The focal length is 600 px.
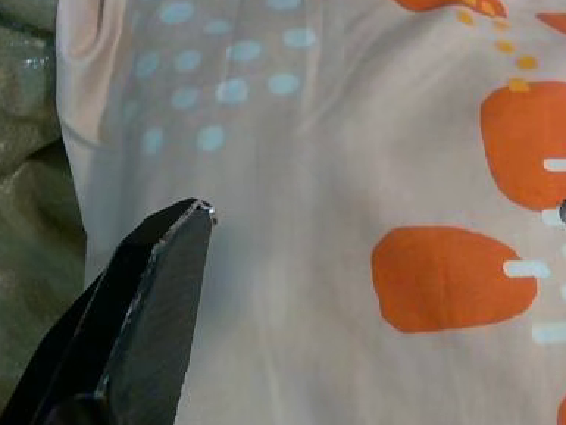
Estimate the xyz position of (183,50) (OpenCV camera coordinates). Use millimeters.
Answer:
(-46, -75, 278)

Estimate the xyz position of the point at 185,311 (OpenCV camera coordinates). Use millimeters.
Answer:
(-16, 16, 102)

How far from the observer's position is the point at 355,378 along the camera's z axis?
202 millimetres

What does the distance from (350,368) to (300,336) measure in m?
0.02

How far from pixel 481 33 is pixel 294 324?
158 mm

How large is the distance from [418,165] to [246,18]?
11.3 centimetres

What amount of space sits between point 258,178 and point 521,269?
10.3 cm

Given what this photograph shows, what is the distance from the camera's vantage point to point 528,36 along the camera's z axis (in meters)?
0.27

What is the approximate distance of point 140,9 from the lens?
12.04 inches

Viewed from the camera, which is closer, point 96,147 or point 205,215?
point 205,215

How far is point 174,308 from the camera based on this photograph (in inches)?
3.74

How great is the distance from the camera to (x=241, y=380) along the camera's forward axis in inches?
8.20

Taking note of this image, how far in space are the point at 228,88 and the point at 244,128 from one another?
2.4 cm

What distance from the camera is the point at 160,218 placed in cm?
10.2

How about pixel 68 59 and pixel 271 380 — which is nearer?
pixel 271 380

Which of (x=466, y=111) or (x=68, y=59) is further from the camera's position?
(x=68, y=59)

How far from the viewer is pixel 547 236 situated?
0.710 ft

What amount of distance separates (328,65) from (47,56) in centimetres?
16.4

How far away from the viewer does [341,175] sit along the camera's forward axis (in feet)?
0.75

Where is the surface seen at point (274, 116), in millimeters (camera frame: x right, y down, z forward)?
(-4, -39, 245)

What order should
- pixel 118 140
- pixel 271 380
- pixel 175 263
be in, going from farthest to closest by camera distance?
pixel 118 140 → pixel 271 380 → pixel 175 263

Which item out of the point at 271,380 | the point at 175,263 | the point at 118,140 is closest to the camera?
the point at 175,263

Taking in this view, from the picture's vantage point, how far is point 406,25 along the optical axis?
0.27 m
